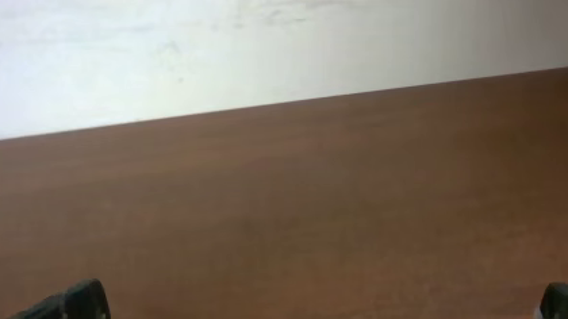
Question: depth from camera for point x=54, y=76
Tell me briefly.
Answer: 58.9cm from the camera.

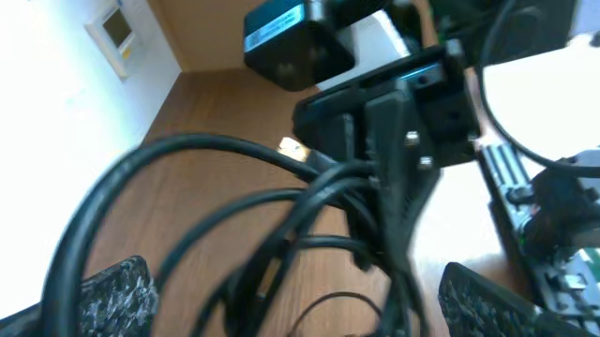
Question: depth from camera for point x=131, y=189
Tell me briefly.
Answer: 64.2cm from the camera.

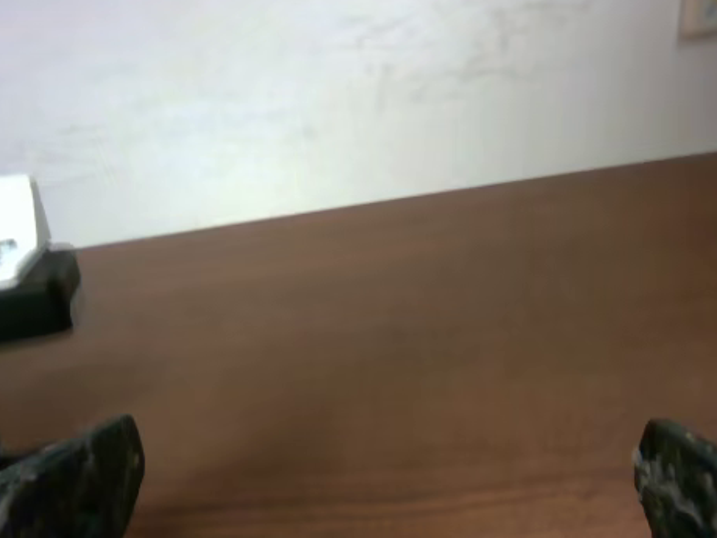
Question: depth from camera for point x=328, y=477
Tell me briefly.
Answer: 29.3cm from the camera.

